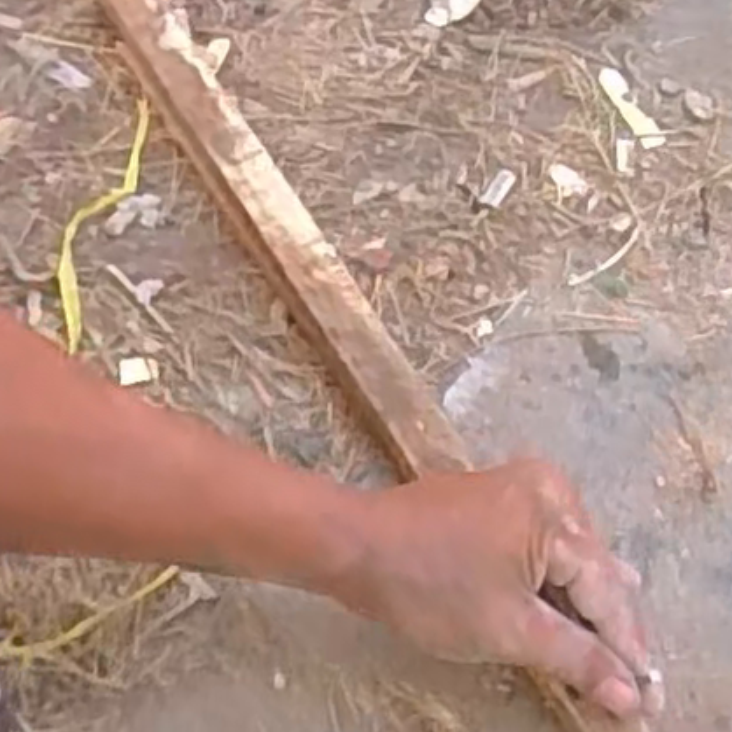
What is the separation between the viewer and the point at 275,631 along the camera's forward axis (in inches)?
21.80

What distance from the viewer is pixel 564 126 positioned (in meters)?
0.665

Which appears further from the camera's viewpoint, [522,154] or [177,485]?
[522,154]

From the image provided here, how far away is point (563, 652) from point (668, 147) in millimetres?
321

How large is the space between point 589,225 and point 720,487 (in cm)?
15.9

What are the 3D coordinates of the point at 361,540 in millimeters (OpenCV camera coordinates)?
(-1, 63, 444)

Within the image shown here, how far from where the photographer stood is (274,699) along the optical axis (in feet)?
1.783

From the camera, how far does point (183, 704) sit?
544mm

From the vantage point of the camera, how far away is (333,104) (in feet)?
2.187

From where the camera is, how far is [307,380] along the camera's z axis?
1.958ft

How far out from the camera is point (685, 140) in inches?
25.97

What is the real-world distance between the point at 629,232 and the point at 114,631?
337 millimetres

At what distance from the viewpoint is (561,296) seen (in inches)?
24.46

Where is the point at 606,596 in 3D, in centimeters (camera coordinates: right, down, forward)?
(9.5, 8.8, 46.6)

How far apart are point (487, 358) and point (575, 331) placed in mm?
51

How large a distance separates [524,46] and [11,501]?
0.435m

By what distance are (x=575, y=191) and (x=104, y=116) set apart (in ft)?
0.918

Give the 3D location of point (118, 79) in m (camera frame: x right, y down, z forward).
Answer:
(-0.147, -0.171, 0.672)

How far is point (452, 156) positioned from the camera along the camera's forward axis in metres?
0.655
